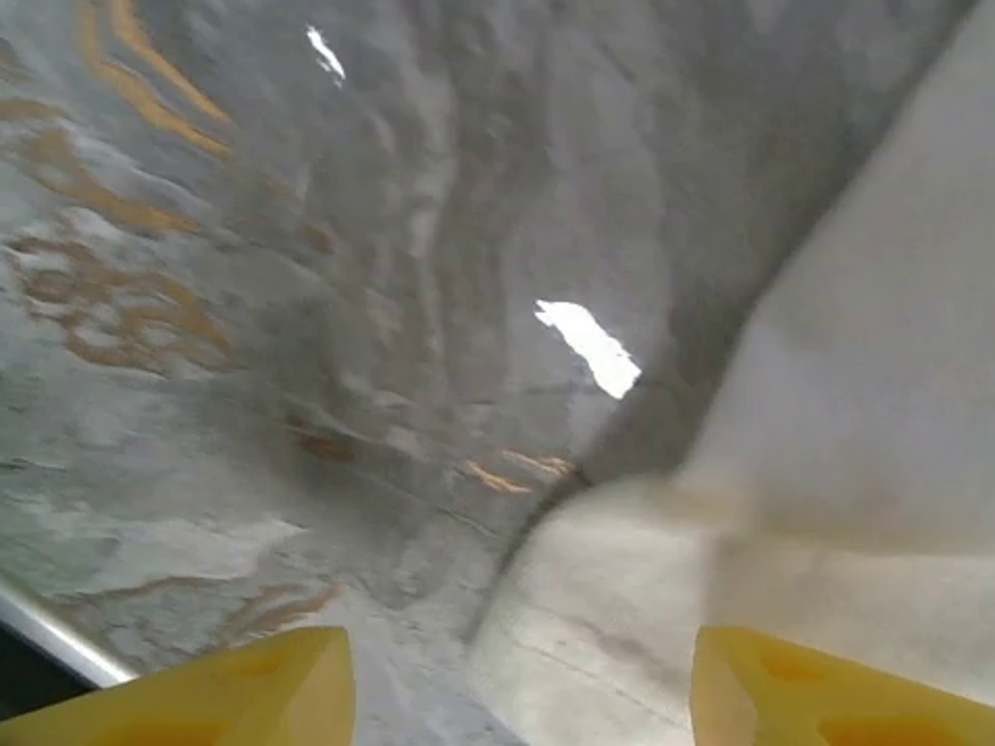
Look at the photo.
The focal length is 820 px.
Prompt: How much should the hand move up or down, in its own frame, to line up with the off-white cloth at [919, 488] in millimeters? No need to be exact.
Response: Up 20 mm.

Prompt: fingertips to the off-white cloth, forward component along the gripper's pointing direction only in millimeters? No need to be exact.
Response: 7 mm.

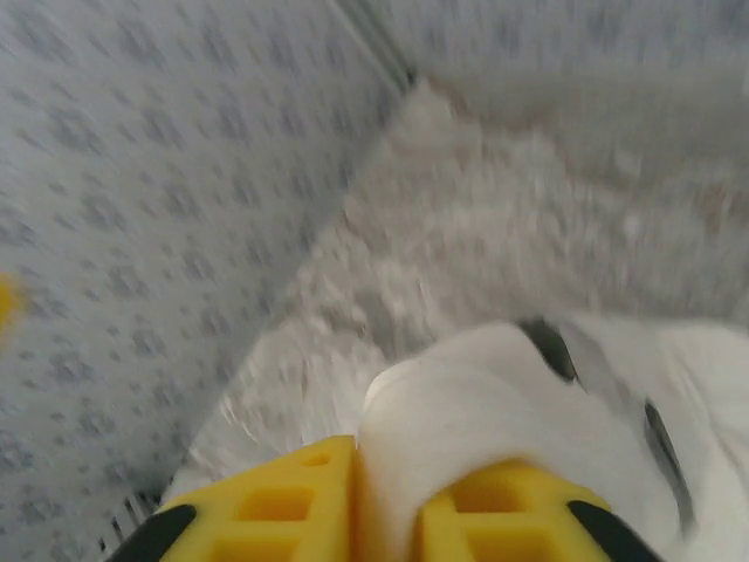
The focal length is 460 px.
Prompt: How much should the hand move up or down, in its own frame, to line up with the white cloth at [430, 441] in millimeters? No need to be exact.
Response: Up 15 mm.

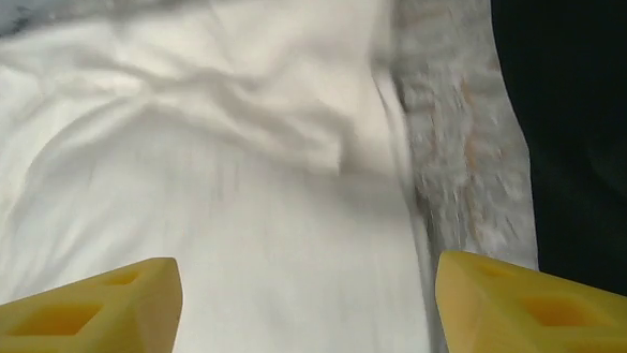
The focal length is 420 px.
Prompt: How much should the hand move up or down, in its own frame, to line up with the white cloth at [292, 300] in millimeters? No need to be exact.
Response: Down 113 mm.

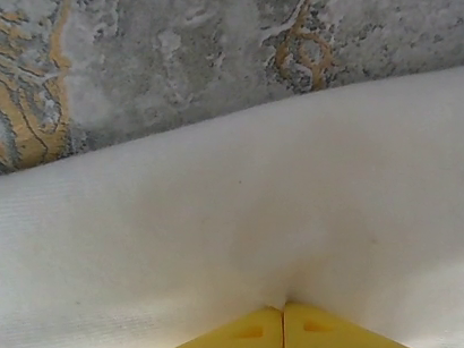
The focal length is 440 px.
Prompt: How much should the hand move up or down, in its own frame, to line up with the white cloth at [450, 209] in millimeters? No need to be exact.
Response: Up 30 mm.

